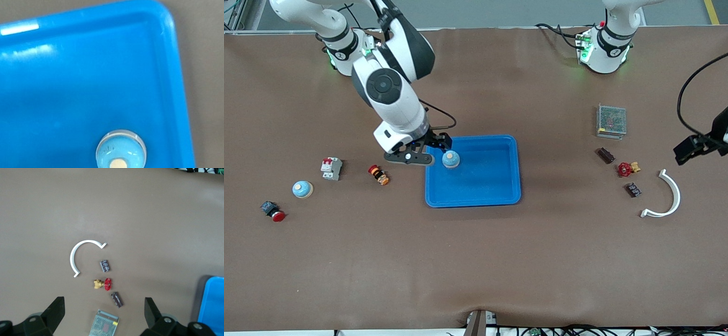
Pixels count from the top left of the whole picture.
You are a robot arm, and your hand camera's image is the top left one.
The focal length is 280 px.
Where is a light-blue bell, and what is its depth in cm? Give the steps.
Location: (120, 156)
Edges: (96, 161), (146, 151)
Span in the image = sqrt((146 - 96)**2 + (161 - 151)**2) = 51 px
True span ~ 6.2 cm
Depth = focal length * true span / span in the image = 280 * 6.2 / 51 = 34.0 cm
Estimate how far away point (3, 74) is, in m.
0.352
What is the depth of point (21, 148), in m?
0.371
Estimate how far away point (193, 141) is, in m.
0.357
